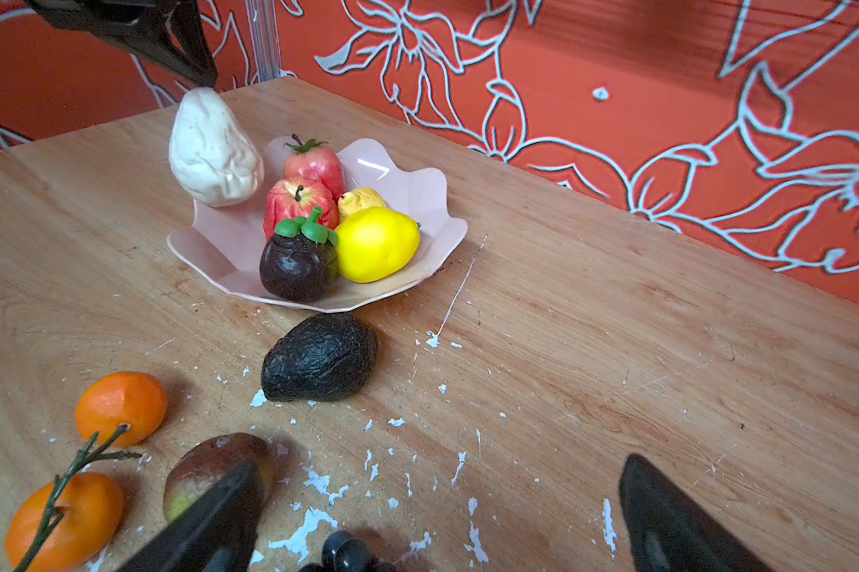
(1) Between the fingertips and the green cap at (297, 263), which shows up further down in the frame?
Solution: the fingertips
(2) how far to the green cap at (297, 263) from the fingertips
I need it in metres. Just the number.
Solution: 0.229
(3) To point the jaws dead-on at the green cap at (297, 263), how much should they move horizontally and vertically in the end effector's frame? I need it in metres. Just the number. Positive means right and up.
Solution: (-0.116, -0.038)
